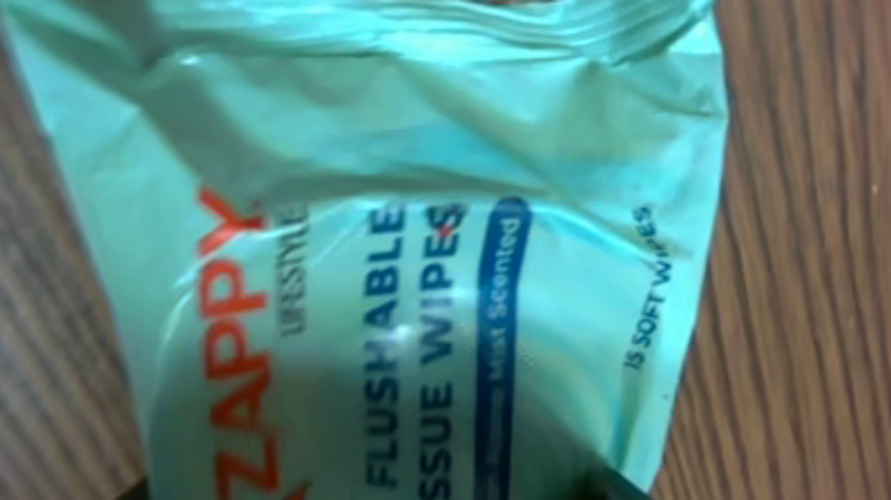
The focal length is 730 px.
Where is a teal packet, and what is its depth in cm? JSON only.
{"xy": [391, 175], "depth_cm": 7.5}
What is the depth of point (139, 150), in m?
0.071
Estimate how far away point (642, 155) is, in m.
0.085
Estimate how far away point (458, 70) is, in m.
0.088
